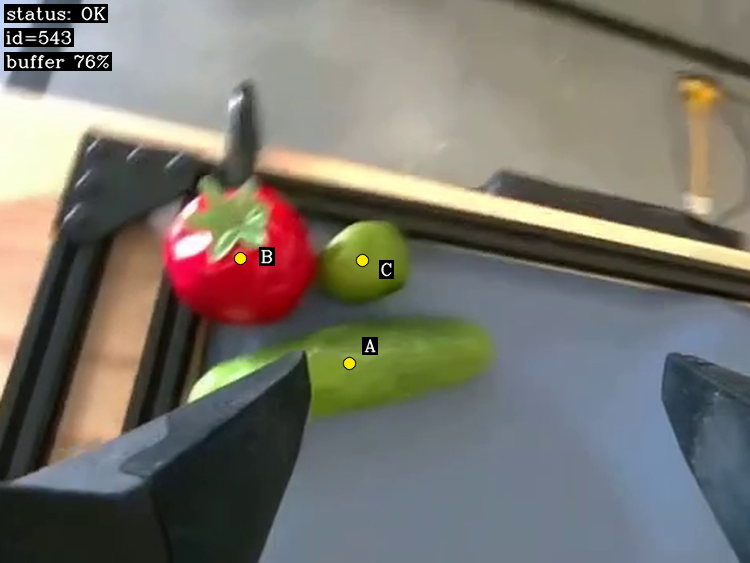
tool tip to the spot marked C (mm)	178
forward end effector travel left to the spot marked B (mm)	121
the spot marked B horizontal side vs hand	left
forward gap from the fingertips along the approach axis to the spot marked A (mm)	132
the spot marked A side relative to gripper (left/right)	left
